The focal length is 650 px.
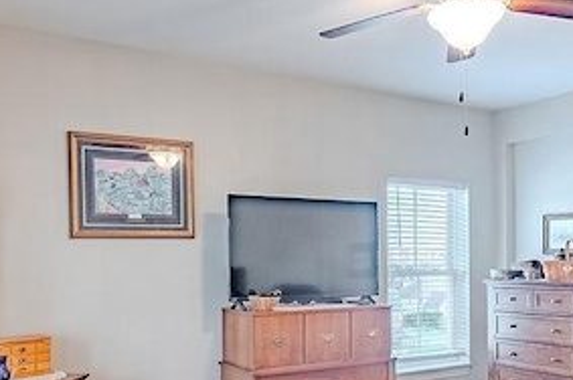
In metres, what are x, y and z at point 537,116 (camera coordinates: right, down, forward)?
(2.02, -0.58, 5.25)

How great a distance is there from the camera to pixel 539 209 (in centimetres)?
530

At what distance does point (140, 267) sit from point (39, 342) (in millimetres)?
821

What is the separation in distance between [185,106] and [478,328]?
120 inches

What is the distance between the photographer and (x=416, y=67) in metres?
4.37

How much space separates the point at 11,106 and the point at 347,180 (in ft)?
7.53

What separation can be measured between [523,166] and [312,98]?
202 centimetres

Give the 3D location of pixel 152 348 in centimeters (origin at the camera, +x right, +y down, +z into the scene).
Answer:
(-82, 98, 393)

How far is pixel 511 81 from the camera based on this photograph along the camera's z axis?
471cm

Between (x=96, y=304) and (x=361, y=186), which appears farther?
(x=361, y=186)

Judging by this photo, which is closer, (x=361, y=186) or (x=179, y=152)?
(x=179, y=152)

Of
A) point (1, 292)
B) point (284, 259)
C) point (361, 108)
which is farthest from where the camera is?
point (361, 108)

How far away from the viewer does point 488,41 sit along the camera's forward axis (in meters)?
3.88

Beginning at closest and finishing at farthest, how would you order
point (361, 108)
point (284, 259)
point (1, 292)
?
point (1, 292), point (284, 259), point (361, 108)

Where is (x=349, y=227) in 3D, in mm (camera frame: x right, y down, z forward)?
(433, 267, 4427)

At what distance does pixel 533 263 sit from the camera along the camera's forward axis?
4717 mm

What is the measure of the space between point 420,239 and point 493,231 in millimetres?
812

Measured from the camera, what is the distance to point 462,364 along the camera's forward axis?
5192mm

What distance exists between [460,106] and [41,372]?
3819 millimetres

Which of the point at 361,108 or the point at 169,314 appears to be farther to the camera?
the point at 361,108

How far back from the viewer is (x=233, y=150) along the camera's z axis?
4.36m

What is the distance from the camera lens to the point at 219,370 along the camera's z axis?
4.12 metres

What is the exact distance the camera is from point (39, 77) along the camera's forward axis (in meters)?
3.78
